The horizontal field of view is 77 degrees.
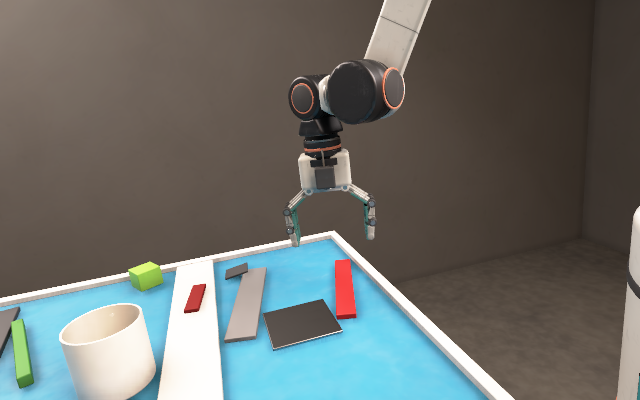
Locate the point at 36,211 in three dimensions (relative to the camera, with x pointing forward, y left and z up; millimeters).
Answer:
(1691, 1188, -48)

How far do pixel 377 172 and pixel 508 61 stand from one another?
93.0 cm

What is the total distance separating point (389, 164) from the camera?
2093 millimetres

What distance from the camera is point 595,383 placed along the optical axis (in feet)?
4.608

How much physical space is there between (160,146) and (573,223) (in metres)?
2.444

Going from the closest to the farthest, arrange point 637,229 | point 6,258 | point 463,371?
point 637,229 < point 463,371 < point 6,258

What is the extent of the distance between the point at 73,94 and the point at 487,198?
211.3 cm

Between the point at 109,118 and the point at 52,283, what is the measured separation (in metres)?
0.769

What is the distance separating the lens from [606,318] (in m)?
1.750

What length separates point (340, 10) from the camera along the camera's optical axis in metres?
1.855

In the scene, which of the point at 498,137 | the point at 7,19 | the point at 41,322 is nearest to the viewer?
the point at 41,322

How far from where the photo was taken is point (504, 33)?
6.927ft

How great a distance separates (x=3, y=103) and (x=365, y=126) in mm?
1527

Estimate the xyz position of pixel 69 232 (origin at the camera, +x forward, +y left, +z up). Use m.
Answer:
(1.743, 1.082, -0.140)

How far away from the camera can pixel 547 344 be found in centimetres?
162.9

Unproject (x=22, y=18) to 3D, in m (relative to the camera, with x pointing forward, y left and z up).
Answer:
(1.535, 1.132, 0.691)

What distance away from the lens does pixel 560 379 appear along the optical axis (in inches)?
56.70

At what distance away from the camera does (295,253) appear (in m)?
0.952

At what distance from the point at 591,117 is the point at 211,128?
2.157 meters

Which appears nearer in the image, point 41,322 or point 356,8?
point 41,322

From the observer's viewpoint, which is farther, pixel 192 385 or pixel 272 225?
pixel 272 225

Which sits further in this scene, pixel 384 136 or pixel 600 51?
pixel 600 51

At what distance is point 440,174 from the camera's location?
2.190 meters
